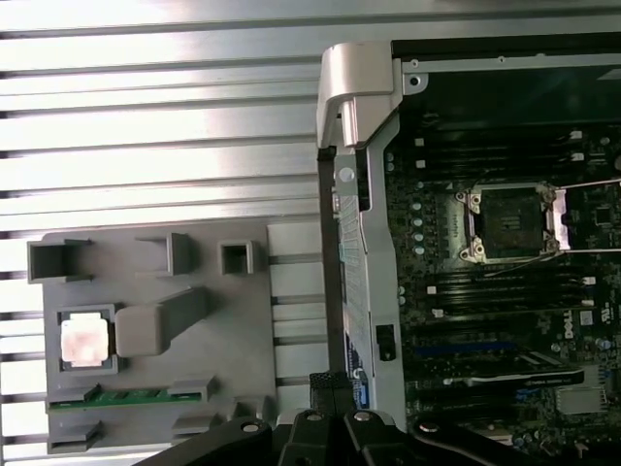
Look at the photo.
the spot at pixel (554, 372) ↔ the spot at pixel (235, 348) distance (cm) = 27
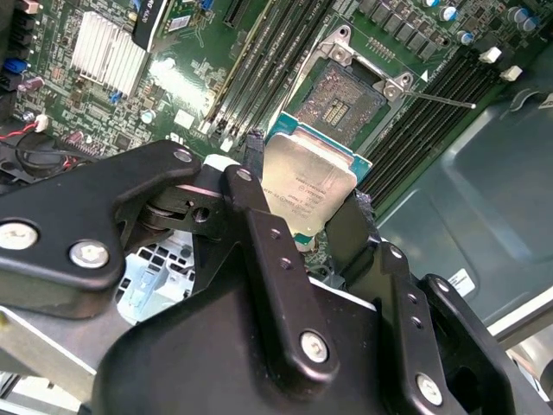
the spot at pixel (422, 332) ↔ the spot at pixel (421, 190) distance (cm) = 21
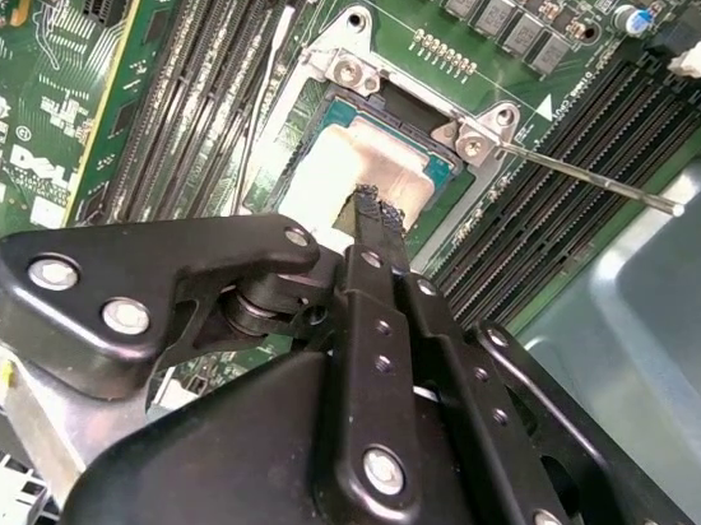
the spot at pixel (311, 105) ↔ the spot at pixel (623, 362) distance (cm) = 13
